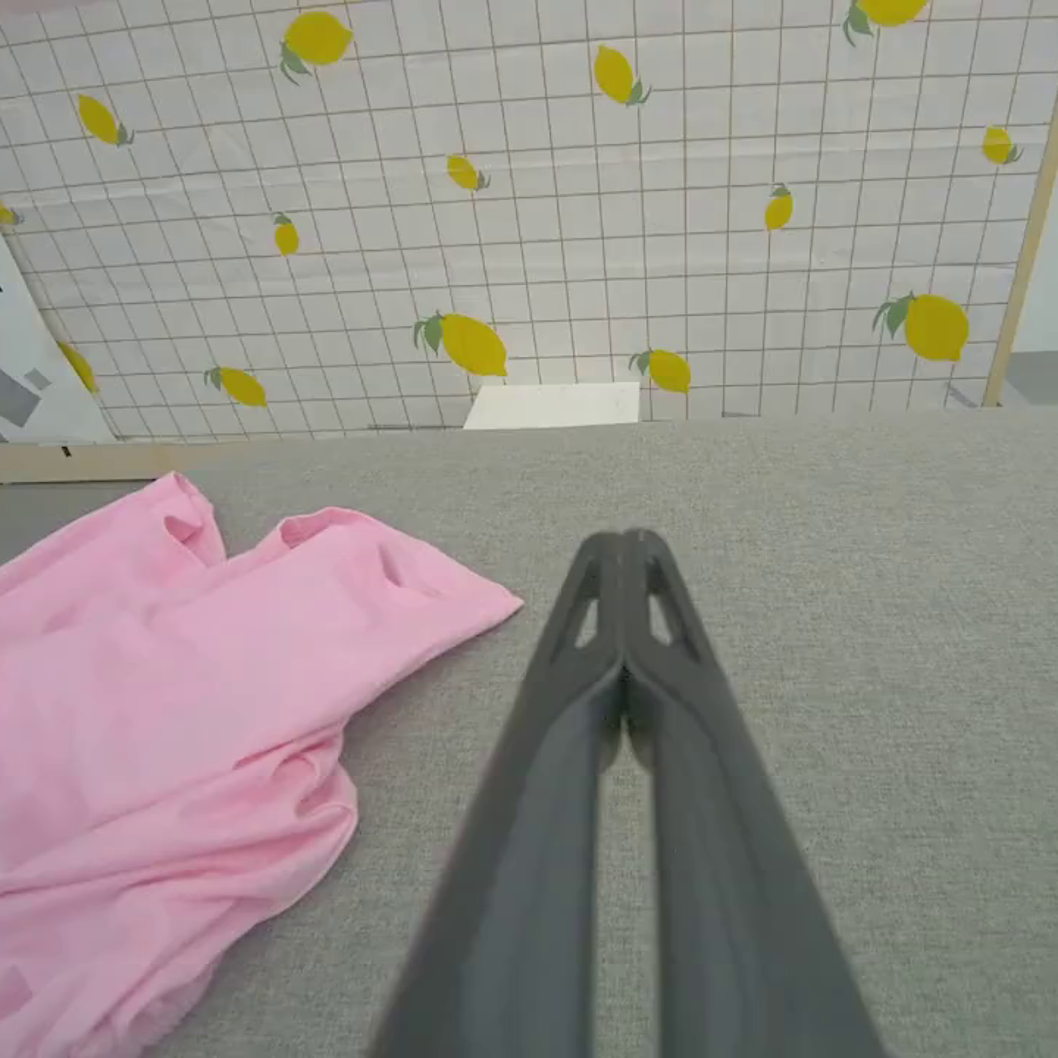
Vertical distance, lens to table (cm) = 22
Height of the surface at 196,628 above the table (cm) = 4
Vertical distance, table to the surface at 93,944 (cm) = 3
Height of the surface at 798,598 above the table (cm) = 0
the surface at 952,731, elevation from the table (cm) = 0
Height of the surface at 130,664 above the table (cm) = 4
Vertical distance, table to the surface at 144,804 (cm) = 4
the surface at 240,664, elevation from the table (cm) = 4
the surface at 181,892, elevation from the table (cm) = 3
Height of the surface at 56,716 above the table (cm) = 4
